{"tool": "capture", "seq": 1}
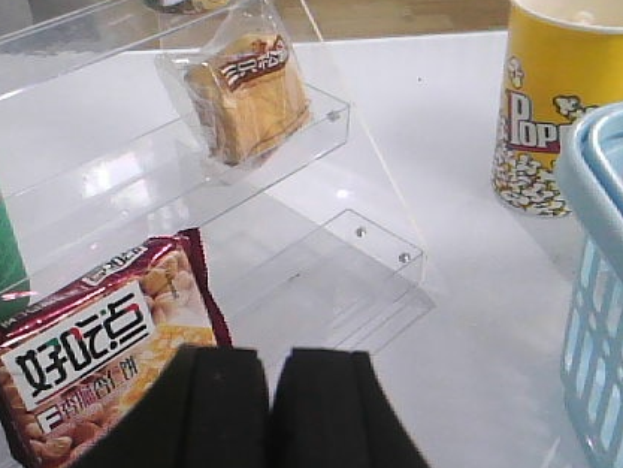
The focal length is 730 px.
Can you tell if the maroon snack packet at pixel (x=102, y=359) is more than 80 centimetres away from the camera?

no

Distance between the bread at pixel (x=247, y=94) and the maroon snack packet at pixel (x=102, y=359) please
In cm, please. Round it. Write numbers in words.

twenty centimetres

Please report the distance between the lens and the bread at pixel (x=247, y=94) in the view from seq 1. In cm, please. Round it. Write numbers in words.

forty-eight centimetres

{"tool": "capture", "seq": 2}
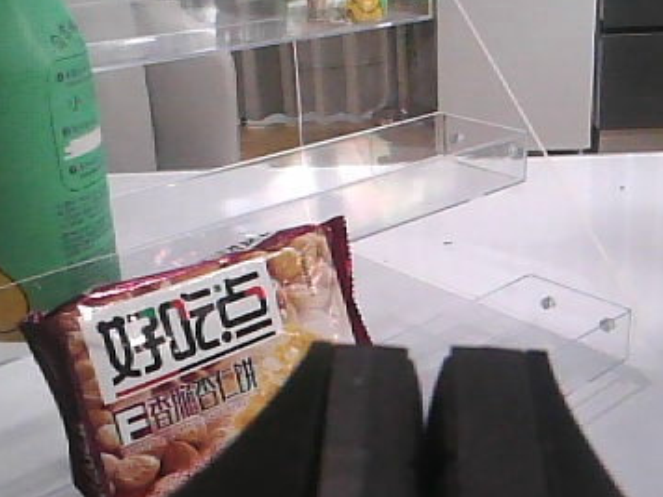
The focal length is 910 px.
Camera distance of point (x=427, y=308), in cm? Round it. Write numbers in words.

sixty-one centimetres

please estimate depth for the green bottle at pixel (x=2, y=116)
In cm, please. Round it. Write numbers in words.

thirty-five centimetres

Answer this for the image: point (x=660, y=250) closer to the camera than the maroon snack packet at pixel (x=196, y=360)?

no

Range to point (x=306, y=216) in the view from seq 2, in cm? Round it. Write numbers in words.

forty-three centimetres

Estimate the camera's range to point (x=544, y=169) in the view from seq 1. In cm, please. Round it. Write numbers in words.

sixty-one centimetres

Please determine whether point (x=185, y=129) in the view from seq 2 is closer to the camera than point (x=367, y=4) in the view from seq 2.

no

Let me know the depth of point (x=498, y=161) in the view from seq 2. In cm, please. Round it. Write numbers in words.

fifty-three centimetres

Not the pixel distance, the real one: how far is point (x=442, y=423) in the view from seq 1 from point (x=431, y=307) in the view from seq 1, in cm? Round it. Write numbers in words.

ten centimetres

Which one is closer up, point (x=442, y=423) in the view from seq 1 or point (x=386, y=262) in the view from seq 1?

point (x=442, y=423) in the view from seq 1

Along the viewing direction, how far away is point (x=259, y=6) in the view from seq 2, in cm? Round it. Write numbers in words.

forty-eight centimetres

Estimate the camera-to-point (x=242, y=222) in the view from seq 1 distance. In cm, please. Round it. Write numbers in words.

sixty-three centimetres

